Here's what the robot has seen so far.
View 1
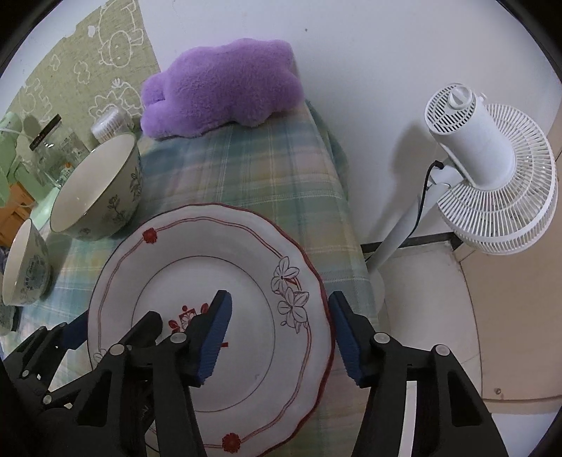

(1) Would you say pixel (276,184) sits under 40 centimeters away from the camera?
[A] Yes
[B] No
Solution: A
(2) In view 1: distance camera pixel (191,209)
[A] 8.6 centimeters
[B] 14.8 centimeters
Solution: B
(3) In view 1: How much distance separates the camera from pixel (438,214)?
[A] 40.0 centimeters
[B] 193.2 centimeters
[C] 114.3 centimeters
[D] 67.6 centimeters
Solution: D
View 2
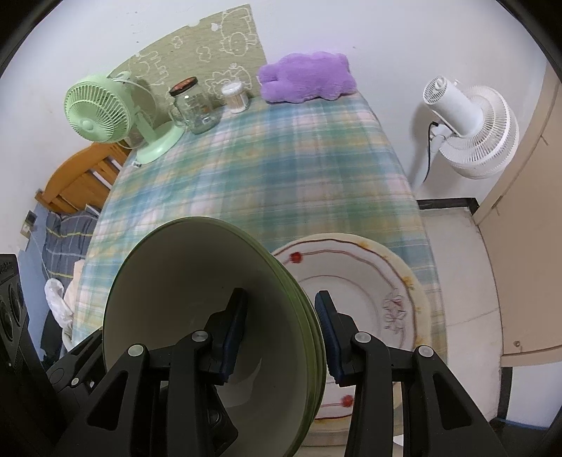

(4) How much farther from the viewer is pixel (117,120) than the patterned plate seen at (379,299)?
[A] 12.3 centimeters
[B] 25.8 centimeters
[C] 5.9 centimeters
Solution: A
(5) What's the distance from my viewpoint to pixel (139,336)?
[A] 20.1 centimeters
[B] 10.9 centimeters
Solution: B
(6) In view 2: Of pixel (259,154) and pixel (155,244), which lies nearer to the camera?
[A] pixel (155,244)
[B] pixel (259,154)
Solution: A
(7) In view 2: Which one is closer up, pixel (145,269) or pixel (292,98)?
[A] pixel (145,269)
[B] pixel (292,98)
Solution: A
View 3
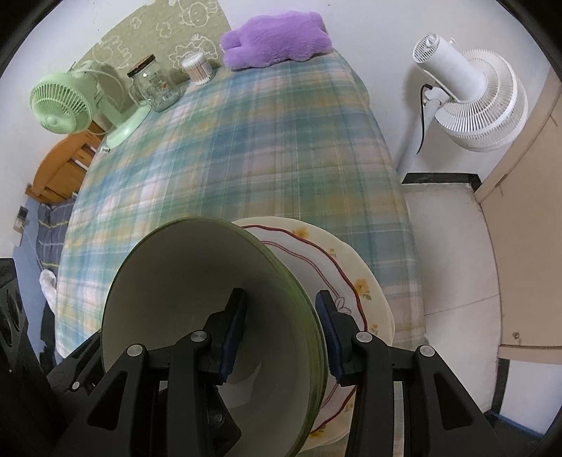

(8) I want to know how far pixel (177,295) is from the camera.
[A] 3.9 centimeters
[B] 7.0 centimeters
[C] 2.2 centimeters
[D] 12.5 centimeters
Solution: D
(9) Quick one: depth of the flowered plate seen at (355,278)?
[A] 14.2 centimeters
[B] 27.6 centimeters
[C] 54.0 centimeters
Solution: A
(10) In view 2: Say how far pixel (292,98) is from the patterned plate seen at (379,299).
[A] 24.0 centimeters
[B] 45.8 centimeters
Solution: B
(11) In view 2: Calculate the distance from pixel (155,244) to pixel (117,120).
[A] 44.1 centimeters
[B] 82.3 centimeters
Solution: A
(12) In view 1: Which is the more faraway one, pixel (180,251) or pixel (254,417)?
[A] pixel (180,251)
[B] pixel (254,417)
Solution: A
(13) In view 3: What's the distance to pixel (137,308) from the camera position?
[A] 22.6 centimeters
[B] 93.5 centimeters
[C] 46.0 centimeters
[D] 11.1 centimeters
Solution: D
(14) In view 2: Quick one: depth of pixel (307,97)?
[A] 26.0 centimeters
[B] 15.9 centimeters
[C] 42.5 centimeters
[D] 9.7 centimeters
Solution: C
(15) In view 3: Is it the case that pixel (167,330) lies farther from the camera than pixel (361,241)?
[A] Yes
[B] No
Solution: B
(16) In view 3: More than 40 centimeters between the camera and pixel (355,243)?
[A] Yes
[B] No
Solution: B
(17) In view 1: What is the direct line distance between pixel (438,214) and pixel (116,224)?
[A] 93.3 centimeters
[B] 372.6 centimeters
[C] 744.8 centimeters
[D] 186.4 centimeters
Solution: A
